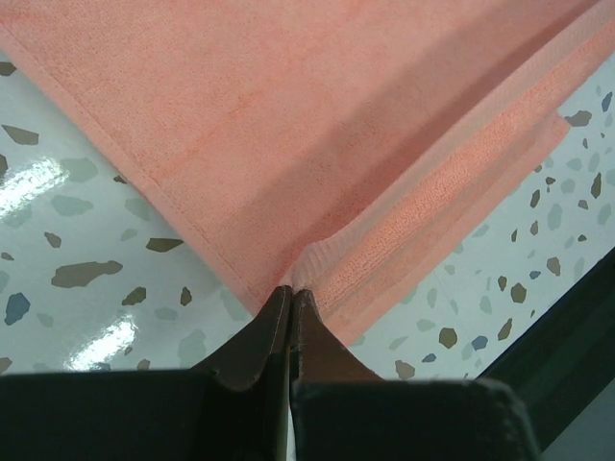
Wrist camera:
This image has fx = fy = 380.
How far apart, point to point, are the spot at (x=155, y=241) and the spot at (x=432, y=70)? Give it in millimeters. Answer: 183 mm
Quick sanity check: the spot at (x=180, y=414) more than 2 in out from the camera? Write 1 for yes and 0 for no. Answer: 0
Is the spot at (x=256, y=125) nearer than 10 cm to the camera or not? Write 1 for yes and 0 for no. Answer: 0
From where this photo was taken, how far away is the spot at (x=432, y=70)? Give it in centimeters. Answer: 21.8 cm
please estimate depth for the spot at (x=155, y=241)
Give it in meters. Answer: 0.192 m
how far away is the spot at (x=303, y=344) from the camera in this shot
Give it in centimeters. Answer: 8.9 cm
